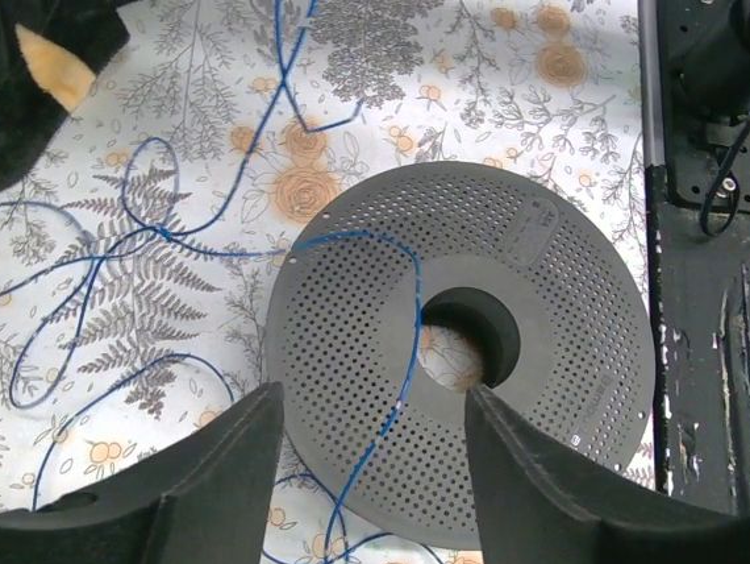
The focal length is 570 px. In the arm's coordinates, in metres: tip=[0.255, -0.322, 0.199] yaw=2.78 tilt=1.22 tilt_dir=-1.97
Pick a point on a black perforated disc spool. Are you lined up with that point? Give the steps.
Black perforated disc spool: pixel (517, 256)
Where the gripper would land if lowered vertically: (348, 450)
Error right in the image ≈ 0.087 m
Error up in the image ≈ 0.101 m
Image right, in the arm's axes = (cos(yaw), sin(yaw)) = (cos(2.78), sin(2.78)) = (-0.935, 0.354)
Image up, in the arm's axes = (-sin(yaw), cos(yaw)) = (-0.354, -0.935)
Move = error right × image right + error up × image up = 0.087 × (-0.935, 0.354) + 0.101 × (-0.354, -0.935) = (-0.117, -0.064) m
New position = tip + move = (0.255, -0.322) + (-0.117, -0.064) = (0.138, -0.386) m
Distance to move = √((-0.117)² + (-0.064)²) = 0.133 m
Lined up (within 0.02 m)? 0.133 ≥ 0.02, so no
